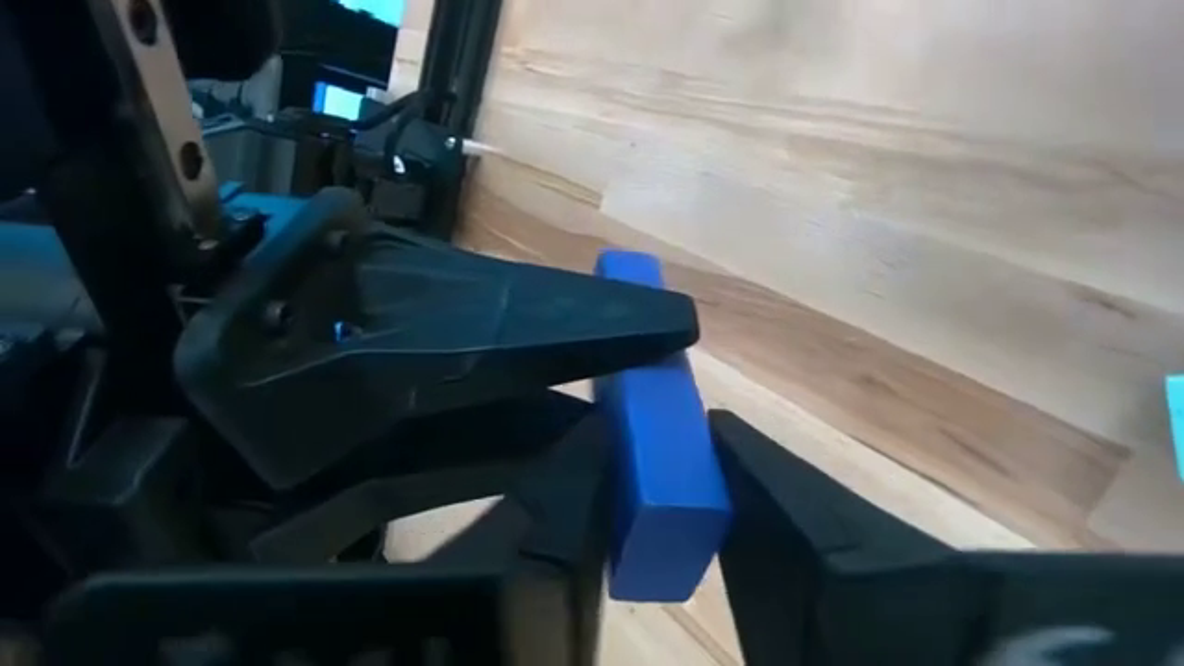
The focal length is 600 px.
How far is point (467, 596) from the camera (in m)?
0.04
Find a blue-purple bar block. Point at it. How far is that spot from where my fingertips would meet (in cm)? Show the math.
Where the fingertips would meet: at (662, 437), depth: about 10.9 cm
Blue-purple bar block: at (659, 454), depth: about 9.2 cm
Ahead = object depth - fingertip depth = 9.2 - 10.9 = -1.7 cm
Right of the fingertips: about -0.2 cm
Down from the fingertips: about 0.0 cm
Straight-line distance = sqrt(ahead^2 + right^2 + down^2) = sqrt((-1.7)^2 + (-0.2)^2 + 0.0^2) = 1.7 cm
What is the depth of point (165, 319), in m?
0.10
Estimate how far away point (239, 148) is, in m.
0.42
